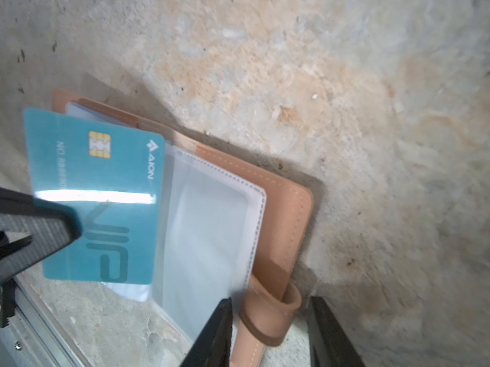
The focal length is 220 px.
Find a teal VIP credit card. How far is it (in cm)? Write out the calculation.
Location: (95, 164)
Endpoints: (33, 193), (159, 201)
Span in pixels = √((159 − 33)² + (201 − 193)²) = 126 px
Actual span ≈ 6.3 cm
Depth = focal length × actual span / span in pixels = 220 × 6.3 / 126 = 11.0 cm
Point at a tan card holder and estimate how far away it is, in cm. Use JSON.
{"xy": [273, 297], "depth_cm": 9.4}
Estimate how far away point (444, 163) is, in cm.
7.2
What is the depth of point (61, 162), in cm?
10.6
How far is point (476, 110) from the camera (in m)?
0.067
